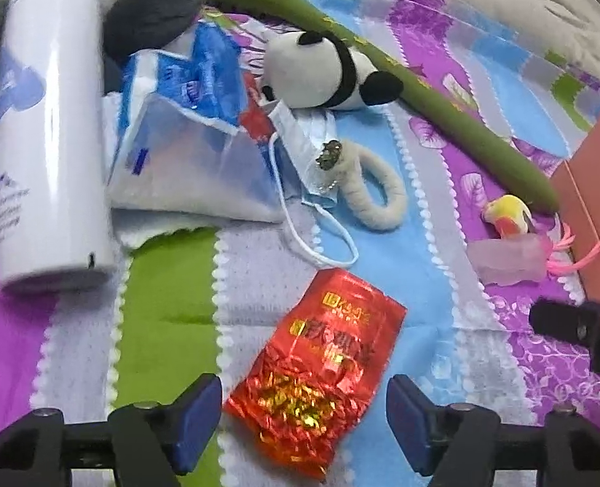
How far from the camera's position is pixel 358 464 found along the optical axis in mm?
184

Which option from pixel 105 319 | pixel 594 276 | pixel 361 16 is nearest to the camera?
pixel 105 319

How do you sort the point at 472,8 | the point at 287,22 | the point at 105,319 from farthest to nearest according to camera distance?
the point at 472,8
the point at 287,22
the point at 105,319

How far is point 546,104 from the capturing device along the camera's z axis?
0.513 meters

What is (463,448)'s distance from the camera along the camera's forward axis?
0.253 feet

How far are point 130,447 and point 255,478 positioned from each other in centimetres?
10.8

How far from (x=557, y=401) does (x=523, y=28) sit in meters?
0.552

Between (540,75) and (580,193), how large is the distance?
0.284 meters

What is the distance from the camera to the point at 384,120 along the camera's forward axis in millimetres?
368

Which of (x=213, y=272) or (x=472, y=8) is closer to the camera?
(x=213, y=272)

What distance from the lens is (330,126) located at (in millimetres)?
337

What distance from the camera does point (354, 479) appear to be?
17.9 cm

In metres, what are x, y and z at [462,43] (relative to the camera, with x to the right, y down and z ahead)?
(0.204, -0.257, 0.520)

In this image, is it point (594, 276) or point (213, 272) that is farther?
point (594, 276)

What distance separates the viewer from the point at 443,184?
0.333 meters

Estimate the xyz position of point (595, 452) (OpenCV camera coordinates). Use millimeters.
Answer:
(59, 40, 71)

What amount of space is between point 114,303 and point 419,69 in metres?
0.375

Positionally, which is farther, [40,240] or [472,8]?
[472,8]

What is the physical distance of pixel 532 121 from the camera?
1.520 ft

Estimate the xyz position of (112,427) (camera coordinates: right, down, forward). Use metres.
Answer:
(-0.039, 0.038, 0.085)

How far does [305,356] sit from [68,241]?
0.361 ft

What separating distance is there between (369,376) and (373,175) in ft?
0.535

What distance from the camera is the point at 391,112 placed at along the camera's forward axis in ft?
1.250
